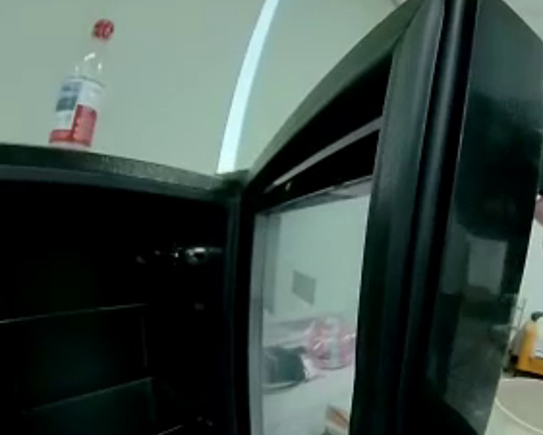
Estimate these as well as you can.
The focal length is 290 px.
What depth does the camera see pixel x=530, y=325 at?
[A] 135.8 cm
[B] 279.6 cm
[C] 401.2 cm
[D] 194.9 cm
D

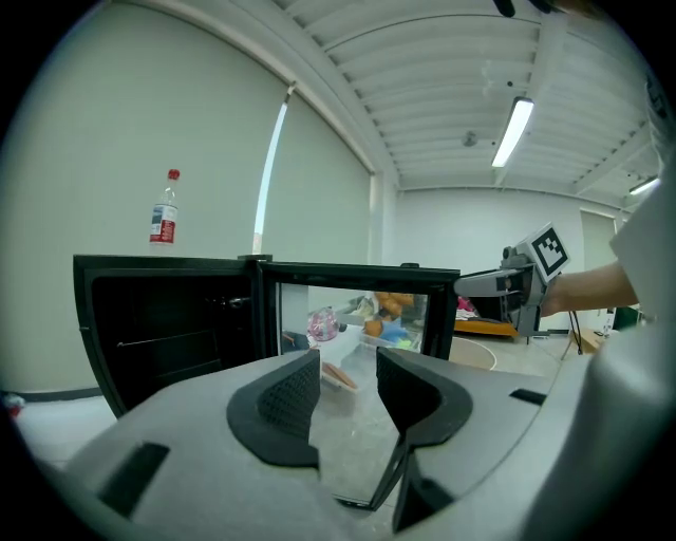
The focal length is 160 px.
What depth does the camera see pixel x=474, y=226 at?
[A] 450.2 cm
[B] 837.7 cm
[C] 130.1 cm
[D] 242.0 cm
D

